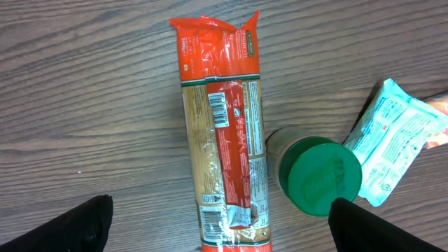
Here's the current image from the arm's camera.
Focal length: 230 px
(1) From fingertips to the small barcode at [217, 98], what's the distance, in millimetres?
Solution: Looks like 133 mm.
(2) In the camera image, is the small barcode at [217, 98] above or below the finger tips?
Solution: In the camera image, the small barcode at [217, 98] is above the finger tips.
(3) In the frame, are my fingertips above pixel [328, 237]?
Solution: Yes.
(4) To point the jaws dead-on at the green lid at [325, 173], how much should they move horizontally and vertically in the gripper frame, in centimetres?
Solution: Move the gripper 8.6 cm right and 4.4 cm down.
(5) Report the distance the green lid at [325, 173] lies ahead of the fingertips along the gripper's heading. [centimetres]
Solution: About 8.3 cm, forward only.
